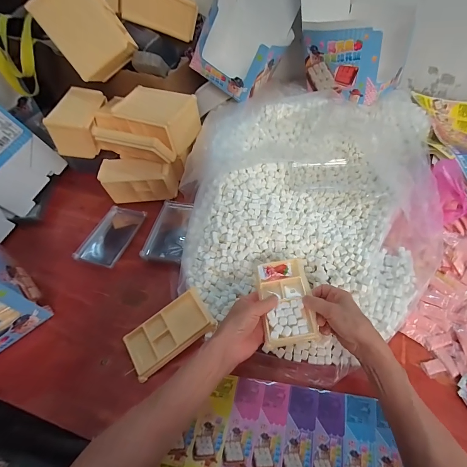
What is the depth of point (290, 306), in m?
0.42
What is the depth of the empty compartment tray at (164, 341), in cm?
43.3
